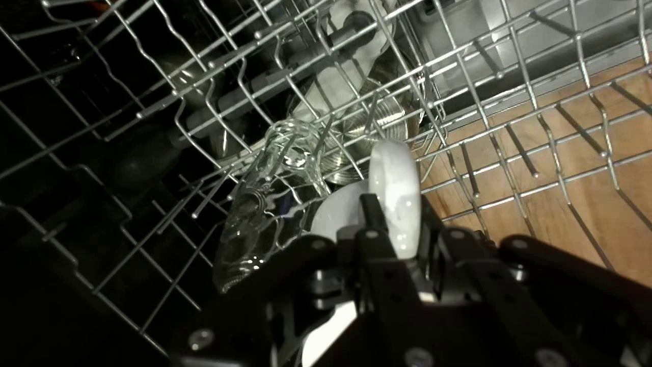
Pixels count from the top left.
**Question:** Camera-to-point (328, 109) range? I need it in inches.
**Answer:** 15.1 in

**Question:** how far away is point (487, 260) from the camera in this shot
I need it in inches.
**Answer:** 4.2 in

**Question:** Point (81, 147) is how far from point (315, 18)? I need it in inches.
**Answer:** 9.7 in

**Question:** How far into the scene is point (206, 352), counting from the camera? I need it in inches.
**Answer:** 3.1 in

